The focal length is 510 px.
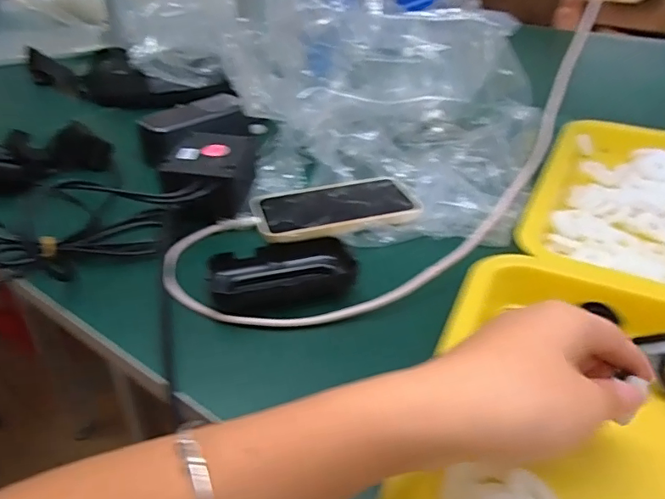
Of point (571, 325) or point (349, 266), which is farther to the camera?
point (349, 266)

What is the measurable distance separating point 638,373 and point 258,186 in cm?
34.8

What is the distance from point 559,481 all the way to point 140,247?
346 millimetres

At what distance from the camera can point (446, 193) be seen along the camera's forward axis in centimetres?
47.9

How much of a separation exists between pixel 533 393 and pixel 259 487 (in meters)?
0.10

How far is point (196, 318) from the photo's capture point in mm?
353

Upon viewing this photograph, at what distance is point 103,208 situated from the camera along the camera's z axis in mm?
464

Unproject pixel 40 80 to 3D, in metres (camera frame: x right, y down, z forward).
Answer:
(-0.465, -0.269, 0.770)

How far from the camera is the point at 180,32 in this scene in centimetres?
67.5

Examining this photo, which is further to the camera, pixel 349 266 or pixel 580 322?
pixel 349 266

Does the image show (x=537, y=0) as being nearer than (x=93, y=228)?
No

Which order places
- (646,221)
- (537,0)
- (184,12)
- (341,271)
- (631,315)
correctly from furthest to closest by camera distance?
(537,0) > (184,12) > (646,221) > (341,271) > (631,315)

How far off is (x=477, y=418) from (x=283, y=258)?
23.9 cm

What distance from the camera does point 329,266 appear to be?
1.315 ft

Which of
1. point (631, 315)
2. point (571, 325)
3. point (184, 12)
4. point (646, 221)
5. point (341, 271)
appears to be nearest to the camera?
point (571, 325)

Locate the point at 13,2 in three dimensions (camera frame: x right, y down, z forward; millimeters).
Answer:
(-655, -509, 992)

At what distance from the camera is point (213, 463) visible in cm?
16.5

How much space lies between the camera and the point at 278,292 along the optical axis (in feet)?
1.24

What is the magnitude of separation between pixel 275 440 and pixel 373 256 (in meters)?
0.26

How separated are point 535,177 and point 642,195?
0.304 feet

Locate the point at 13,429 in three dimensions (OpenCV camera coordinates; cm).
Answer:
(-74.3, 42.0, 112.2)

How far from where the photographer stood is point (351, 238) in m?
0.42

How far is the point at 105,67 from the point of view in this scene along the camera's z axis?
2.520 feet
